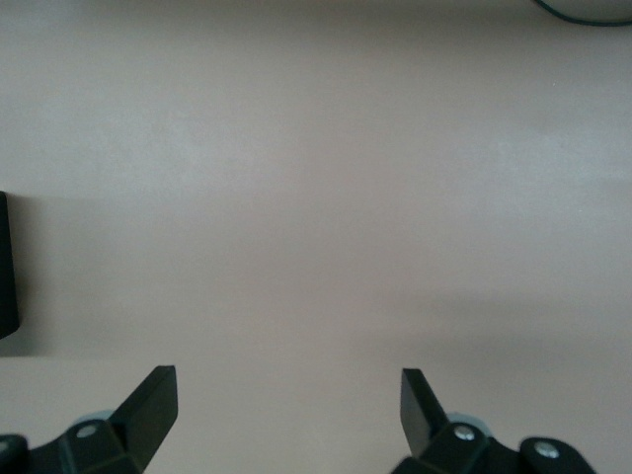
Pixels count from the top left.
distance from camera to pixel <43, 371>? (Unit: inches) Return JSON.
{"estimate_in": 24.0}
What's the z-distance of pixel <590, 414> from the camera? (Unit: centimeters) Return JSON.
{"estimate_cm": 60.3}
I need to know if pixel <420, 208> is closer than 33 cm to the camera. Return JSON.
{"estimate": false}
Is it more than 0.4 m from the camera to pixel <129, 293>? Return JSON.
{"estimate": true}
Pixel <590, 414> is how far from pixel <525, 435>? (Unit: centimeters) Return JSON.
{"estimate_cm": 10.7}
